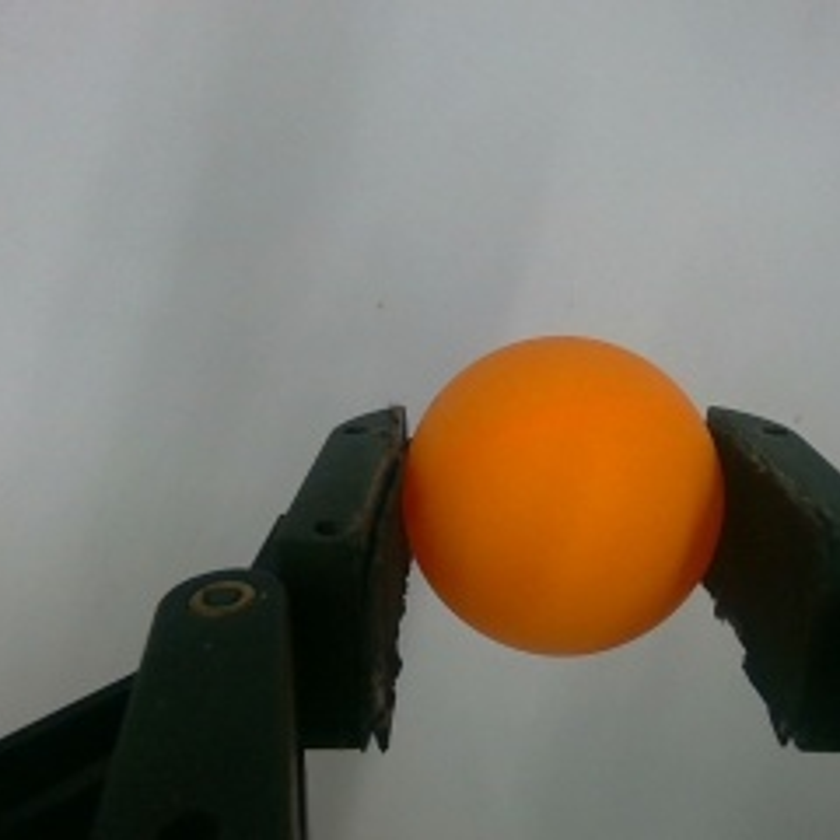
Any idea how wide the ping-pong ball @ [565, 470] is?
1.4 inches

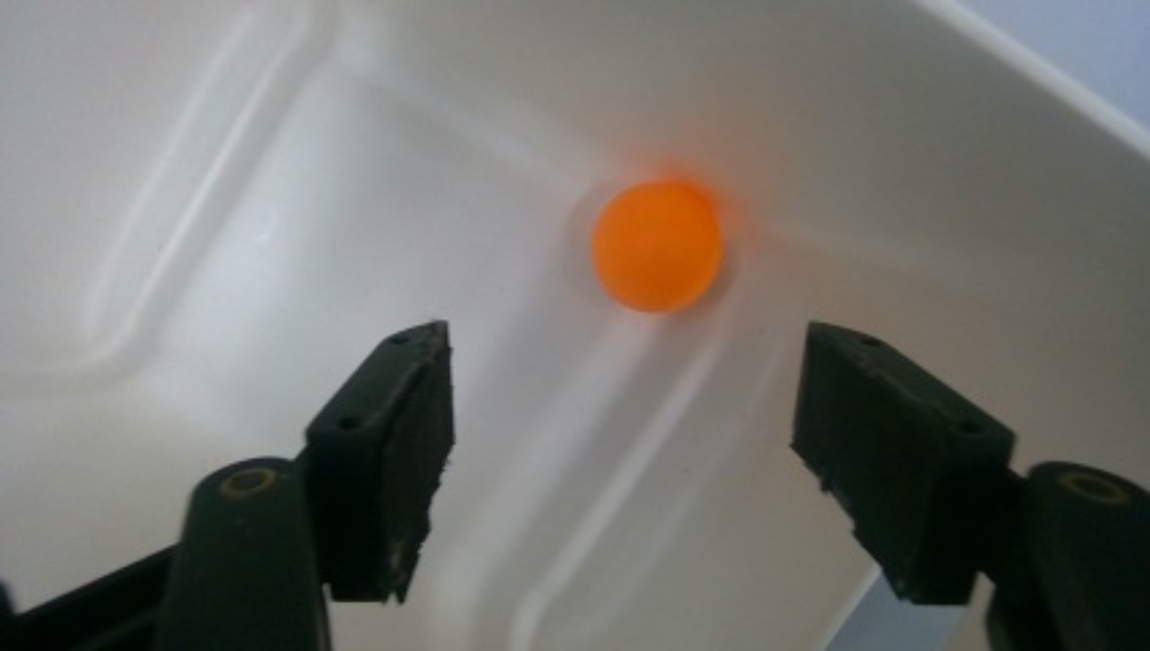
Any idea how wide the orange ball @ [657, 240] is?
1.5 inches

